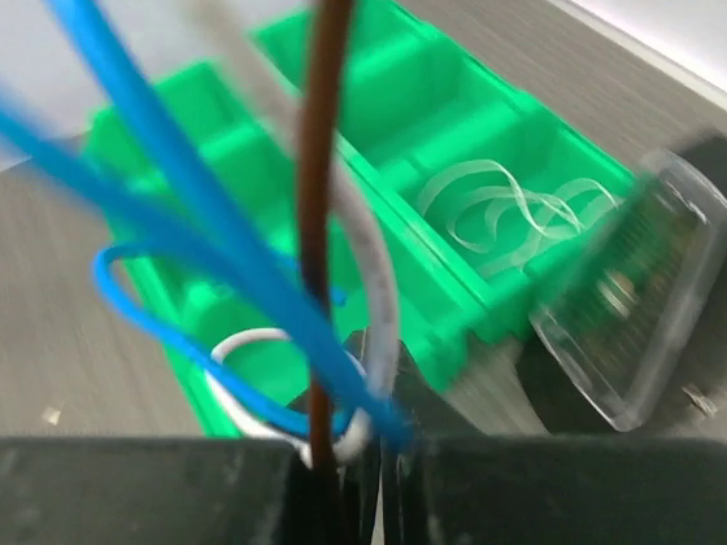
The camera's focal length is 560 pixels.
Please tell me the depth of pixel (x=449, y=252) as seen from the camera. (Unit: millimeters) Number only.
346
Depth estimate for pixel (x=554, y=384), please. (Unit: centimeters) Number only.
32.8
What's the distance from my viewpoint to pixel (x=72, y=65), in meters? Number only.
0.645
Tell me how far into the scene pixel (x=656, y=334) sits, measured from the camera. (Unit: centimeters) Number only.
24.5
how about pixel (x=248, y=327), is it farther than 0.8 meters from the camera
no
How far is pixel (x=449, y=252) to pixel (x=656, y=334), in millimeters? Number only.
134
